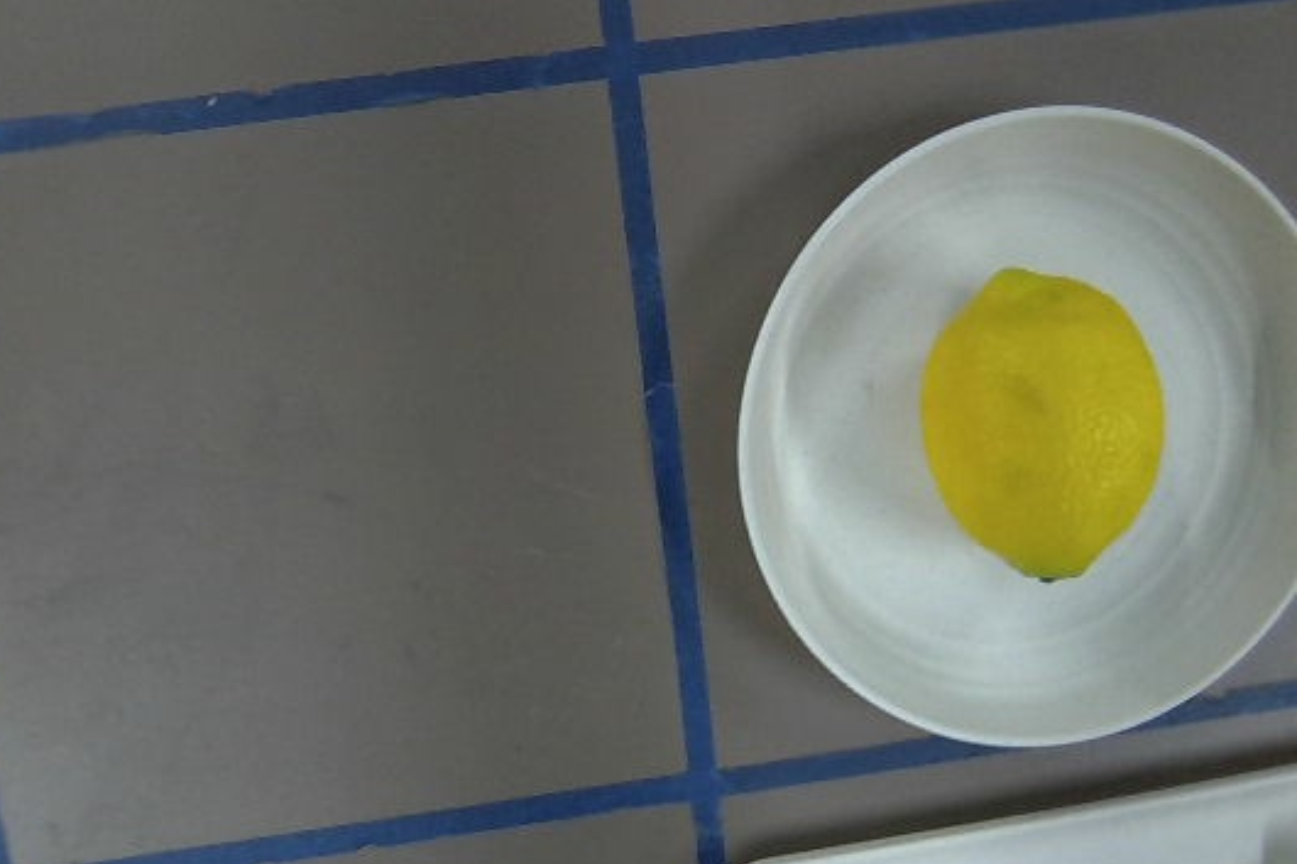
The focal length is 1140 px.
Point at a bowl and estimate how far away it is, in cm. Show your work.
Pixel: (972, 652)
Edges: (1018, 111), (1018, 745)
Apparent size = 745 - 111 = 634 px
True size ~ 19.9 cm
Depth = focal length * true size / apparent size = 1140 * 19.9 / 634 = 35.8 cm
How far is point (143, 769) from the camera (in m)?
0.376
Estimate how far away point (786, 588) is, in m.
0.355
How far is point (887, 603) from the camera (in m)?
0.378
